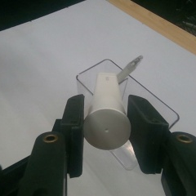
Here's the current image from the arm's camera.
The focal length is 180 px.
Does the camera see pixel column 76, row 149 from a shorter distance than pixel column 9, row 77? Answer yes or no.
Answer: Yes
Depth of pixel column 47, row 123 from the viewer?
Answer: 12.1 in
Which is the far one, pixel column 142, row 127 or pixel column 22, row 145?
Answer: Pixel column 22, row 145
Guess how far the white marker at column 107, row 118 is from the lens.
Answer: 3.1 in
